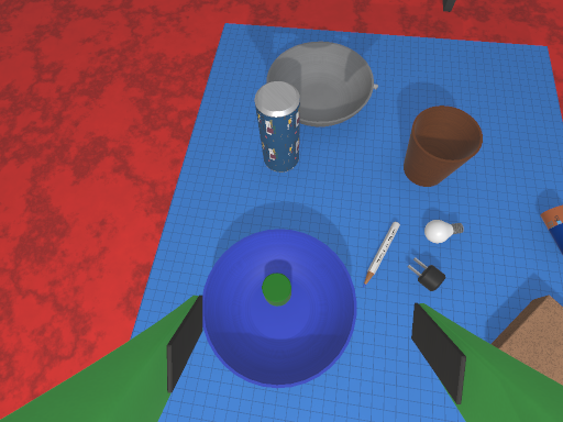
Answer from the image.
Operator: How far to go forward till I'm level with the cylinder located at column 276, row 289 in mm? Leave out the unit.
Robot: 267
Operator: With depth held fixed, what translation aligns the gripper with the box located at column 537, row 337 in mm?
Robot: right 267, then down 132
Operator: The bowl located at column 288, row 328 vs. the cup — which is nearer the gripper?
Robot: bowl
